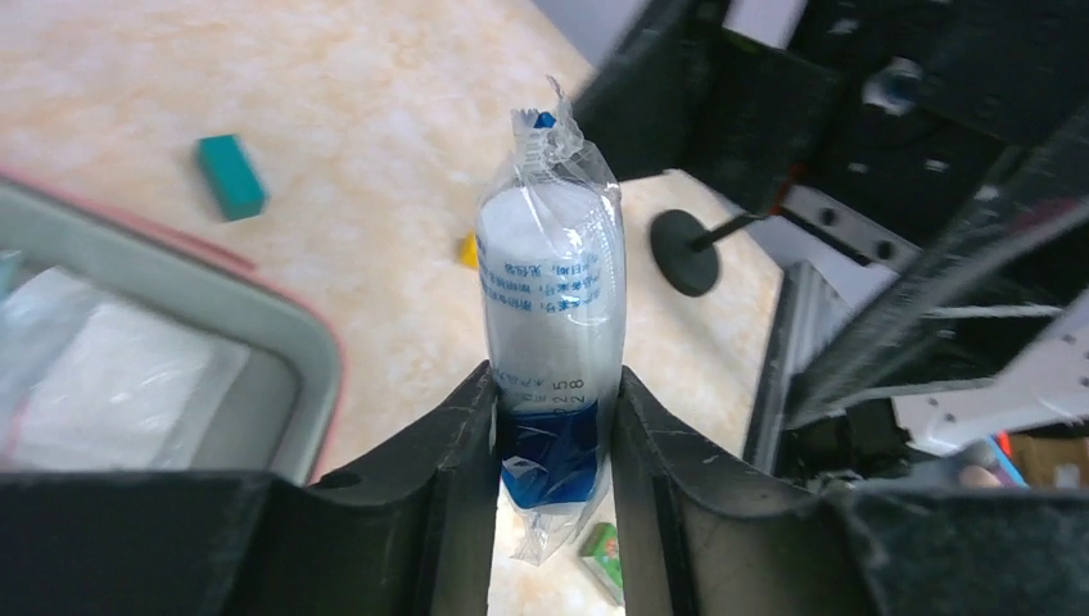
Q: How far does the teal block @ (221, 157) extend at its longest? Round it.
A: Around 0.06 m, longest side.
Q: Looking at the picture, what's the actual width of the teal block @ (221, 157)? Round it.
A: Maybe 0.03 m.
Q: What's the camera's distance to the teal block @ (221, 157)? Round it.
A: It's 0.36 m away.
